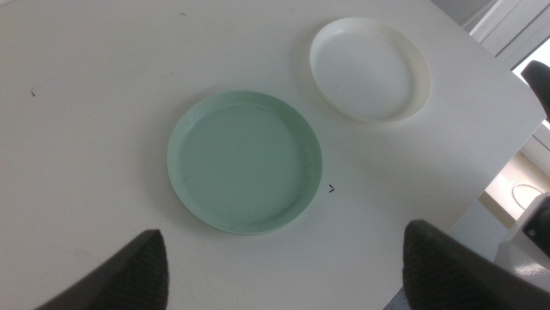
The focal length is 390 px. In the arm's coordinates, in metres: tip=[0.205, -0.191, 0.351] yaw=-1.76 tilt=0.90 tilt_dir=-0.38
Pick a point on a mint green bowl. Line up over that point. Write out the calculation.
Mint green bowl: pixel (245, 162)
Spot straight below the gripper: below the picture
Offset right in the picture ≈ 0.031 m
Offset up in the picture ≈ 0.204 m
Picture right, in the arm's axes = (cos(yaw), sin(yaw)) = (cos(-1.76), sin(-1.76)) = (-0.188, -0.982)
Picture up, in the arm's axes = (-sin(yaw), cos(yaw)) = (0.982, -0.188)
Move = offset right × picture right + offset up × picture up = 0.031 × (-0.188, -0.982) + 0.204 × (0.982, -0.188) = (0.194, -0.069) m
New position = tip + move = (0.205, -0.191) + (0.194, -0.069) = (0.399, -0.260) m
Length of the move = √(0.194² + (-0.069)²) = 0.206 m
Lined up already (within 0.02 m)? 0.206 ≥ 0.02, so no
